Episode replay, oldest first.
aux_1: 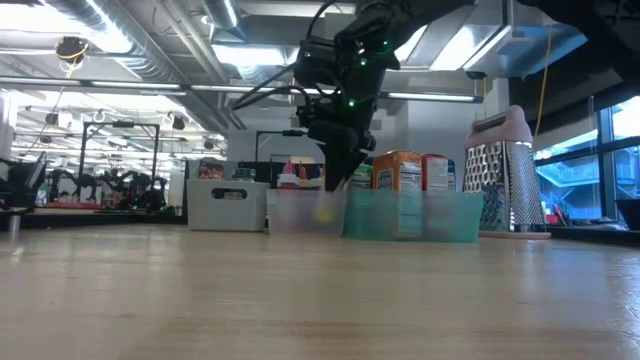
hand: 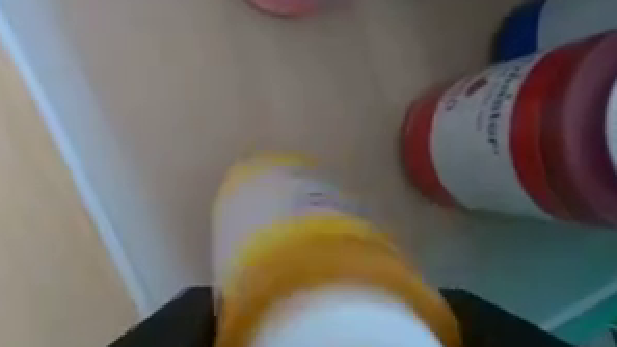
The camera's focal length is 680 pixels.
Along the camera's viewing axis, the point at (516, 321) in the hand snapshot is 9.2 cm out.
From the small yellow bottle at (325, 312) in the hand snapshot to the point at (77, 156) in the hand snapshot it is 11.4 cm.
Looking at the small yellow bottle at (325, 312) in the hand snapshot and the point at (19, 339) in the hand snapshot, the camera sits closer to the small yellow bottle at (325, 312) in the hand snapshot.
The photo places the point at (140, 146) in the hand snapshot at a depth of 17.2 cm.
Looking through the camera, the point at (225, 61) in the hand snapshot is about 17.7 cm away.
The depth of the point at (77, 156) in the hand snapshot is 16.9 cm.
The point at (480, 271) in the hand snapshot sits 19.1 cm from the camera.
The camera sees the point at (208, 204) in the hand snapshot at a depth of 17.5 cm.
